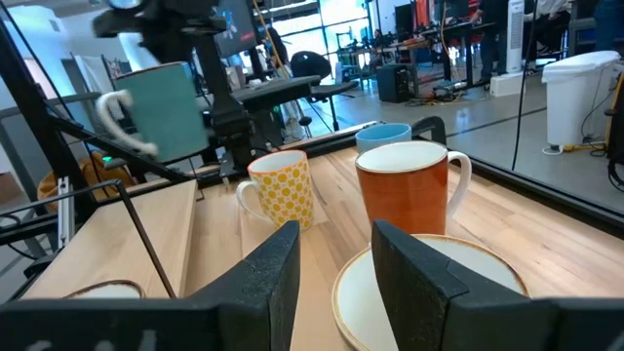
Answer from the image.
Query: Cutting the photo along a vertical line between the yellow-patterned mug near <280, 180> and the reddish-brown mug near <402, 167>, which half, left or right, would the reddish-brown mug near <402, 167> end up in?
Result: right
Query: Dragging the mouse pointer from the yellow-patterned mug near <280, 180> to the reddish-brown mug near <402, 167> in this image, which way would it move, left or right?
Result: right
